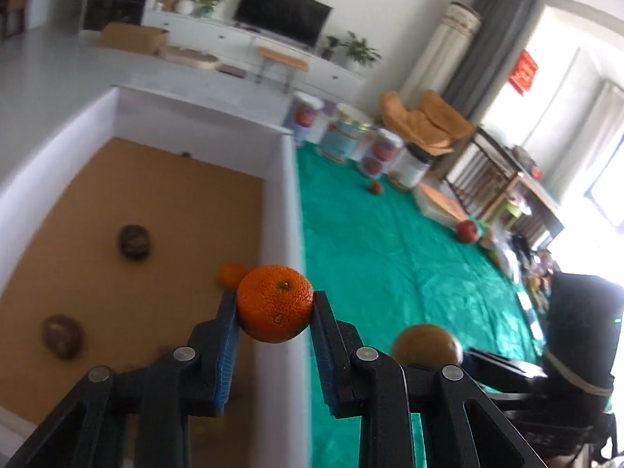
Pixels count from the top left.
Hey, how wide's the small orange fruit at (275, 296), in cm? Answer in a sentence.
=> Measured across, the small orange fruit at (275, 296) comes to 2.9 centimeters.
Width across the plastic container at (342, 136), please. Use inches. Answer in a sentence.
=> The plastic container at (342, 136) measures 3.0 inches across.
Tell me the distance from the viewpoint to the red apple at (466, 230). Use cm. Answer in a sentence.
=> In this image, the depth of the red apple at (466, 230) is roughly 63.3 centimeters.
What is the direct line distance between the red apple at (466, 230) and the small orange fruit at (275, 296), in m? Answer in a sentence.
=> From the red apple at (466, 230) to the small orange fruit at (275, 296) it is 0.731 meters.
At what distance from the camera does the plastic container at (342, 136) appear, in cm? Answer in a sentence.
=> The estimated depth of the plastic container at (342, 136) from the camera is 60.9 centimeters.
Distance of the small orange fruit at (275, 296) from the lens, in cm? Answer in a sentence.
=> Along the camera's viewing axis, the small orange fruit at (275, 296) is 10.6 centimeters out.
